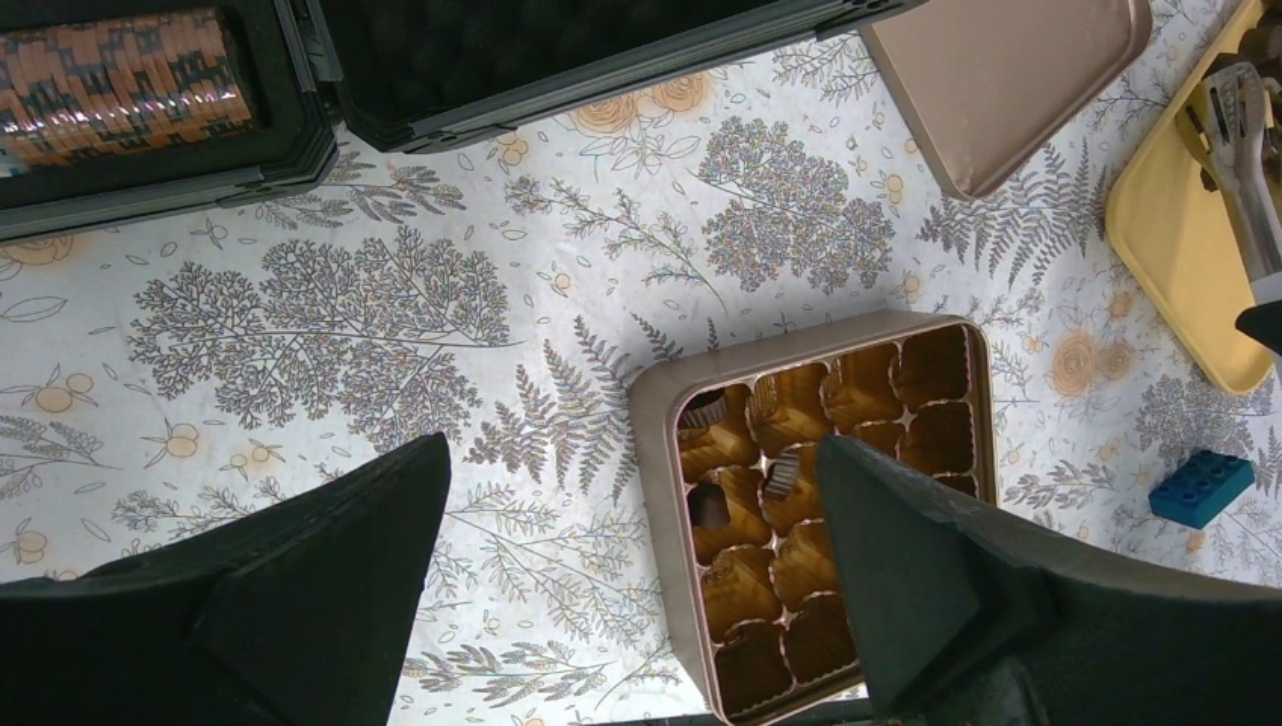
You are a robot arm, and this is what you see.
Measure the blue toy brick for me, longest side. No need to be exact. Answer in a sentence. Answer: The maximum extent of the blue toy brick is roughly 7cm.
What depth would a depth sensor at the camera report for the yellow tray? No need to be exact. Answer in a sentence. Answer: The distance from the camera to the yellow tray is 45cm.
